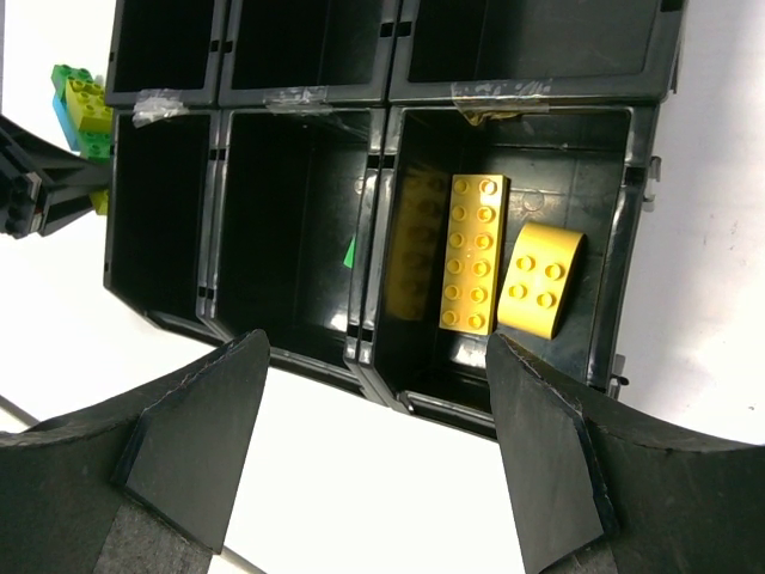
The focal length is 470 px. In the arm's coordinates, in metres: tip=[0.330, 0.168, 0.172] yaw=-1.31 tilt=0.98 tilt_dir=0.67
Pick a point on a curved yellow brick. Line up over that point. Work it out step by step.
Curved yellow brick: at (540, 279)
Spot straight below the gripper: (507, 316)
Gap right in the picture: about 0.019 m
Gap up in the picture: about 0.021 m
Picture right, in the arm's axes = (cos(yaw), sin(yaw)) = (cos(-1.31), sin(-1.31)) = (0.258, -0.966)
Picture up, in the arm's axes = (-sin(yaw), cos(yaw)) = (0.966, 0.258)
Move = gap right * picture right + gap up * picture up = 0.019 * (0.258, -0.966) + 0.021 * (0.966, 0.258) = (0.025, -0.013) m
Goal = tip + move = (0.330, 0.168) + (0.025, -0.013) = (0.355, 0.155) m
Distance to move = sqrt(0.025^2 + (-0.013)^2) = 0.028 m
Lined up to begin with (within 0.02 m)? 0.028 >= 0.02, so no
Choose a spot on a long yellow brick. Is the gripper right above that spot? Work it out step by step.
Long yellow brick: at (475, 251)
Spot straight below the gripper: (507, 316)
Gap right in the picture: about -0.023 m
Gap up in the picture: about 0.038 m
Picture right, in the arm's axes = (cos(yaw), sin(yaw)) = (cos(-1.31), sin(-1.31)) = (0.258, -0.966)
Picture up, in the arm's axes = (-sin(yaw), cos(yaw)) = (0.966, 0.258)
Move = gap right * picture right + gap up * picture up = -0.023 * (0.258, -0.966) + 0.038 * (0.966, 0.258) = (0.031, 0.032) m
Goal = tip + move = (0.330, 0.168) + (0.031, 0.032) = (0.361, 0.200) m
Distance to move = sqrt(0.031^2 + 0.032^2) = 0.045 m
Lined up (within 0.02 m)? 0.045 >= 0.02, so no
